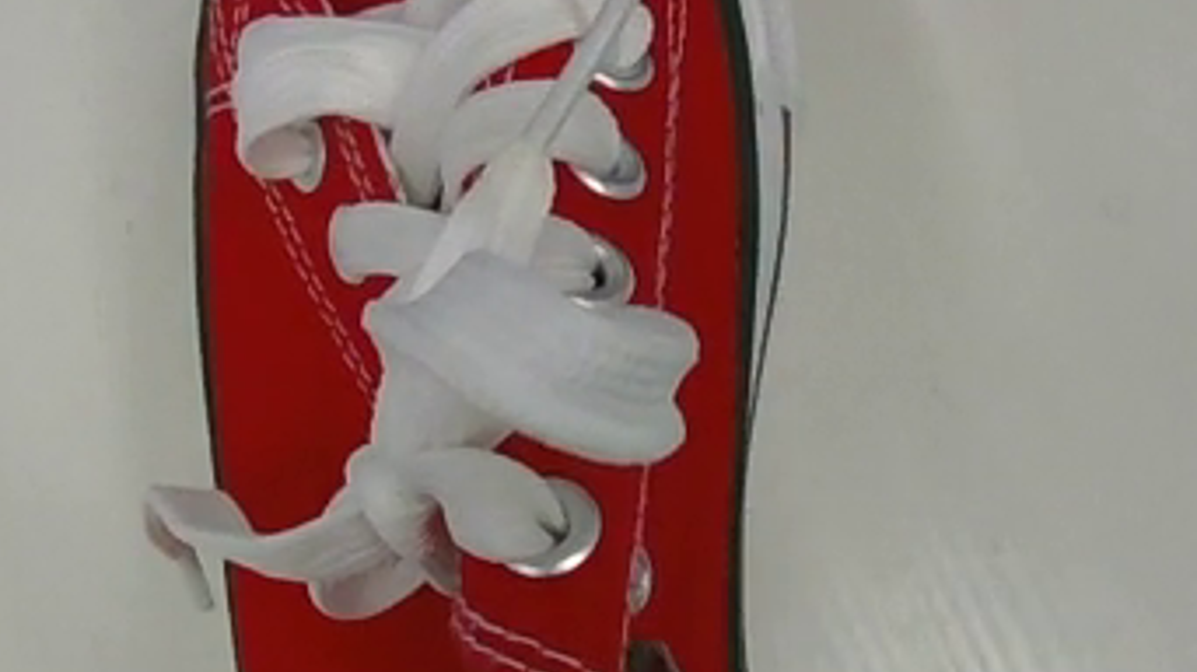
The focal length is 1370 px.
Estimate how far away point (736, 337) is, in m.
0.155
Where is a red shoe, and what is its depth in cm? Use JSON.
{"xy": [498, 64], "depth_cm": 15.3}
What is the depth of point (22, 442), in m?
0.283
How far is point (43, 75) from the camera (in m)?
0.301
